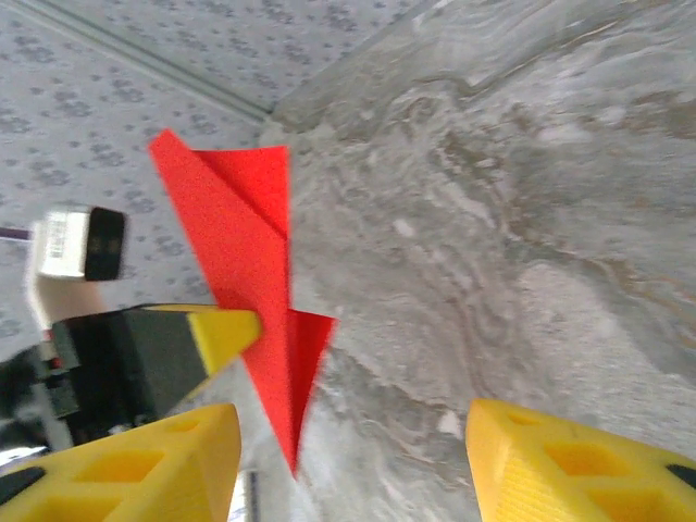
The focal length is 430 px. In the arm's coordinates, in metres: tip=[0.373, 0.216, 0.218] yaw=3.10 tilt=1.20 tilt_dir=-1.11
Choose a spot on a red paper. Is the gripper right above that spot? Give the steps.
Red paper: at (228, 195)
Where the gripper would land: (682, 456)
Error right in the picture ≈ -0.113 m
Error up in the picture ≈ 0.136 m
Picture right, in the arm's axes = (cos(yaw), sin(yaw)) = (cos(3.10), sin(3.10)) = (-0.999, 0.042)
Picture up, in the arm's axes = (-sin(yaw), cos(yaw)) = (-0.042, -0.999)
Move = error right × picture right + error up × picture up = -0.113 × (-0.999, 0.042) + 0.136 × (-0.042, -0.999) = (0.107, -0.141) m
Target = tip + move = (0.373, 0.216) + (0.107, -0.141) = (0.480, 0.075) m
Length of the move = √(0.107² + (-0.141)²) = 0.177 m
Lined up (within 0.02 m)? 0.177 ≥ 0.02, so no
